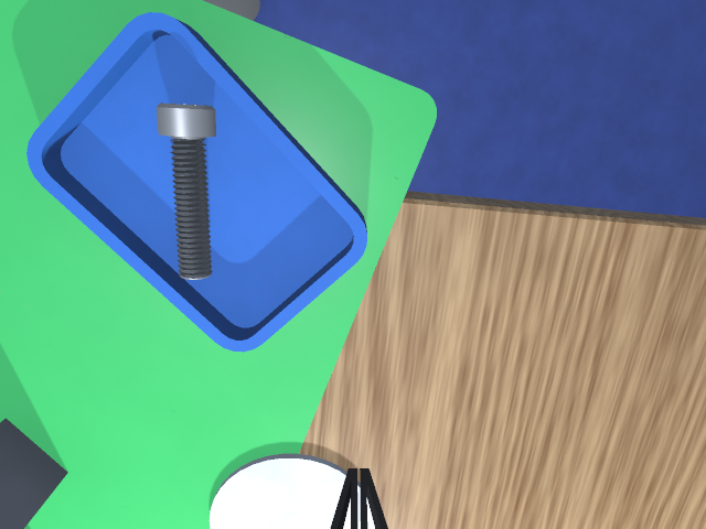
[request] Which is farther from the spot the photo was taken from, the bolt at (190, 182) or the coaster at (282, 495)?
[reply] the coaster
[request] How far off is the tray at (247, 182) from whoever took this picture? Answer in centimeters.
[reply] around 23.3 centimetres
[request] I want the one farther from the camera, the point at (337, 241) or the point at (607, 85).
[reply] the point at (607, 85)
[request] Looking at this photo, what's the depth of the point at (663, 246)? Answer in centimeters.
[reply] around 24.7 centimetres
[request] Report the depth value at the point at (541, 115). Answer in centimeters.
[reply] around 104.4 centimetres
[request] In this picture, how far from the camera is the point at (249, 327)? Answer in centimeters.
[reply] around 25.7 centimetres
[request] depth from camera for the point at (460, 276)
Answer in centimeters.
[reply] around 25.2 centimetres
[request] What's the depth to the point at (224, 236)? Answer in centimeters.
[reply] around 24.2 centimetres
